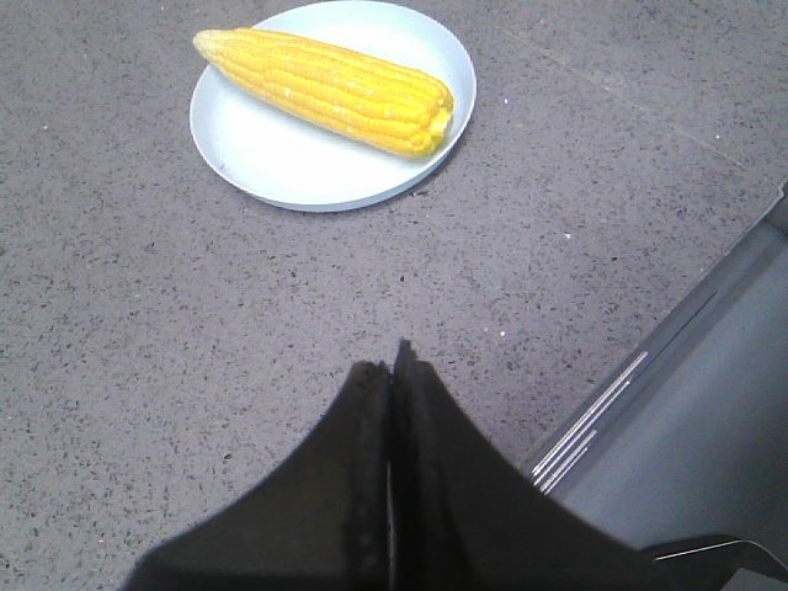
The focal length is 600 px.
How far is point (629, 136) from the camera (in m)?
0.372
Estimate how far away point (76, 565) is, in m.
0.269
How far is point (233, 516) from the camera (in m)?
0.066
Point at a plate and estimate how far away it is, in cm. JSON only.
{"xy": [286, 160], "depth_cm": 38.1}
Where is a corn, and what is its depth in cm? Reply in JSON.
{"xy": [387, 105], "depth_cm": 34.4}
